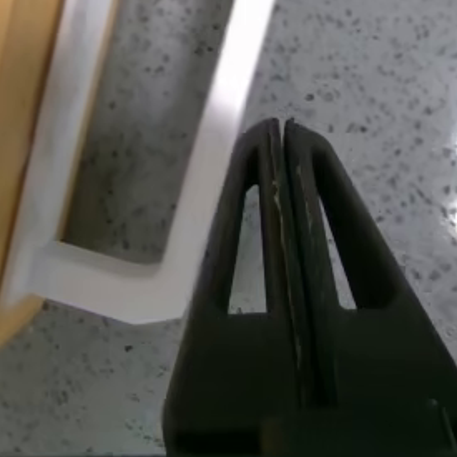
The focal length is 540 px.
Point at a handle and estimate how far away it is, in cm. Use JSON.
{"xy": [133, 291], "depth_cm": 17.3}
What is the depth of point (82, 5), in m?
0.155
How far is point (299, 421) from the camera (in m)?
0.062
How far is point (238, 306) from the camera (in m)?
0.216
